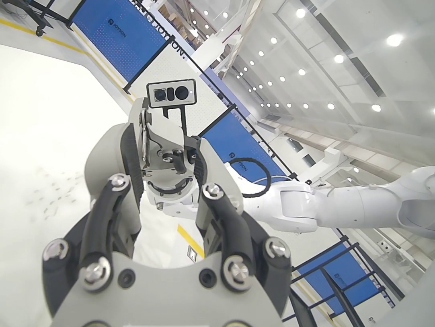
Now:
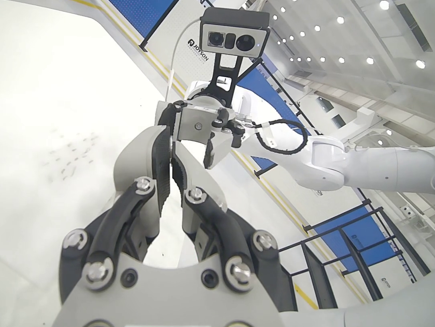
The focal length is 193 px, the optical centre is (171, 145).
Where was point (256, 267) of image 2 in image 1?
on the gripper
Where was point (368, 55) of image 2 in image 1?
[329, 102]
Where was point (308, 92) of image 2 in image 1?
[279, 133]
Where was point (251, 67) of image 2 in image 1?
[227, 111]
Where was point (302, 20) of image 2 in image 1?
[269, 72]
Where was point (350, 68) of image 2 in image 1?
[314, 112]
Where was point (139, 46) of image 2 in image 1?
[123, 89]
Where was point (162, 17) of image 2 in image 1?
[145, 64]
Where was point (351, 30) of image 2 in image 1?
[312, 80]
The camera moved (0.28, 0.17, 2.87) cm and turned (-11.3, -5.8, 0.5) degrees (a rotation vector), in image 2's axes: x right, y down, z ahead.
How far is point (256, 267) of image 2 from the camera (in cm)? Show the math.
In image 1: it moves with the camera, so can't triangulate
Depth by eye ≈ 6.7 cm
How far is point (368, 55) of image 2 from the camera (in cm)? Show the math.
In image 1: (329, 102)
Lens distortion: too large to triangulate
Depth by eye ≈ 401.3 cm
